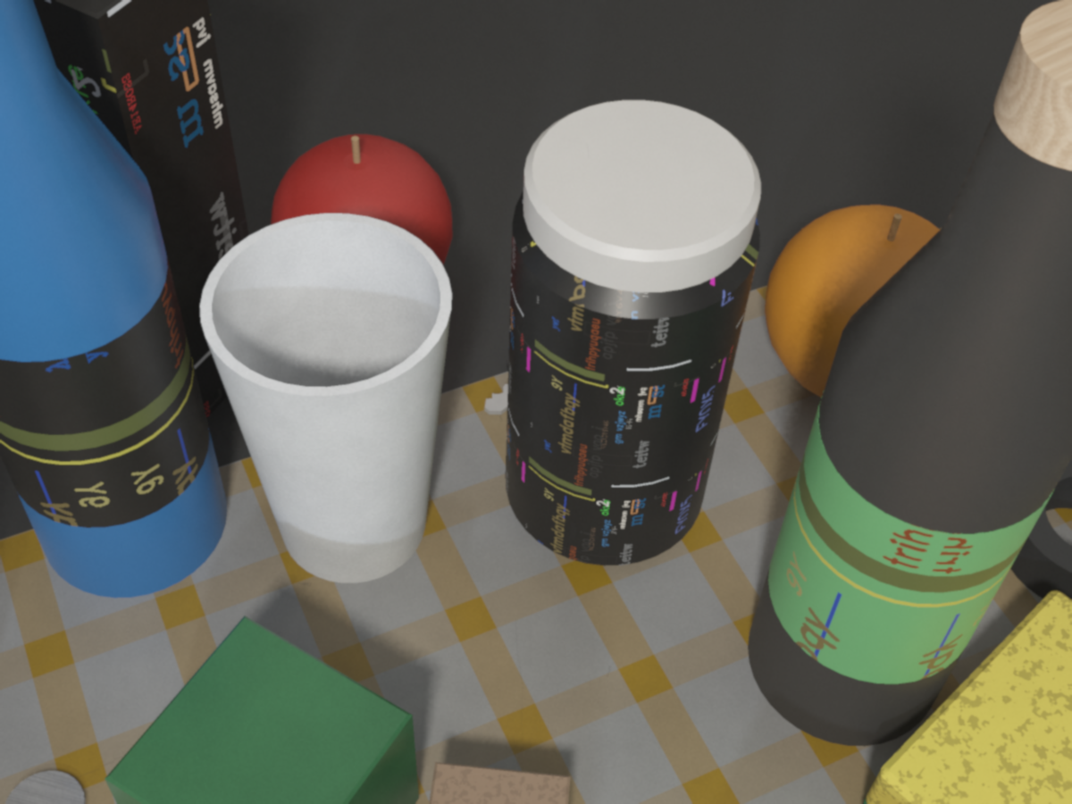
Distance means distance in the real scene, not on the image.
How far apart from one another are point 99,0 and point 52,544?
0.543ft

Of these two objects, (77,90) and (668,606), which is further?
(668,606)

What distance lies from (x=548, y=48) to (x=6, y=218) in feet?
1.147

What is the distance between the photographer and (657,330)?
357mm

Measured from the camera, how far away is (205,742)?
0.350 meters

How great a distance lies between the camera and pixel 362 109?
0.593m

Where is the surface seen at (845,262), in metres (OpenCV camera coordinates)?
(0.102, -0.046, 0.455)

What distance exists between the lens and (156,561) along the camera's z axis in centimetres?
42.8

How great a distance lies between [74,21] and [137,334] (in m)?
0.082

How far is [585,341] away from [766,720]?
13.7 cm

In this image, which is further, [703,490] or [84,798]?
[703,490]

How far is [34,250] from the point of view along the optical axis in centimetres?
32.6

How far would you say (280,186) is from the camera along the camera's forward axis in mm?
492

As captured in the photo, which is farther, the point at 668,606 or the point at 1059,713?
the point at 668,606

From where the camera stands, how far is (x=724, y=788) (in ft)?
1.329

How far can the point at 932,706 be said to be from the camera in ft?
1.383

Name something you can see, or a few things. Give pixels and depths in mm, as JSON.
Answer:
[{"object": "bottle", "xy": [933, 432], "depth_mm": 305}]

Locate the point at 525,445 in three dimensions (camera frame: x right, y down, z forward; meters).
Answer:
(-0.003, 0.013, 0.419)
